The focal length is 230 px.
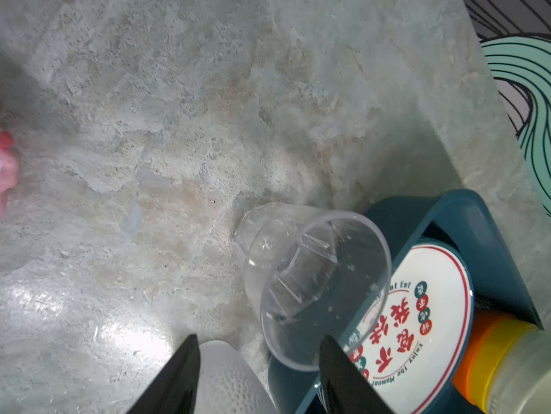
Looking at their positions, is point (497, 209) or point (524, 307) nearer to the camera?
point (524, 307)

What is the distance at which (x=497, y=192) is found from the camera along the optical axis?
1.154 ft

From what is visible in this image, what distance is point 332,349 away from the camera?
8.5 cm

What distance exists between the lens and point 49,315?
0.142 metres

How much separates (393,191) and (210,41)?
21.9 cm

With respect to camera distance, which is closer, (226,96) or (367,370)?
(226,96)

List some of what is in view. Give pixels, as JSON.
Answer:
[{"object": "clear glass", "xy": [312, 283]}]

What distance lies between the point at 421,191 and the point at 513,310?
179 mm

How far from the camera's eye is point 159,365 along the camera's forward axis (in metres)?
0.179

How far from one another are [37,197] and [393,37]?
30.6 centimetres

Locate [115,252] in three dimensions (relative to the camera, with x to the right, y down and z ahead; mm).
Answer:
(-112, 29, 154)

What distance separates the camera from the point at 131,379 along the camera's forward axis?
0.171 meters

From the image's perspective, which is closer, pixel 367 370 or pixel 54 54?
pixel 54 54

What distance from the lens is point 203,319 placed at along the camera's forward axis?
0.621 ft

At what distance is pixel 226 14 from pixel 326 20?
84 millimetres

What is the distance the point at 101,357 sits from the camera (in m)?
0.159

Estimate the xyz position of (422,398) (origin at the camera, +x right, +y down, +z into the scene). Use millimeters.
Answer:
(164, 201, 269)

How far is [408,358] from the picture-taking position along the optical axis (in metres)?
0.271
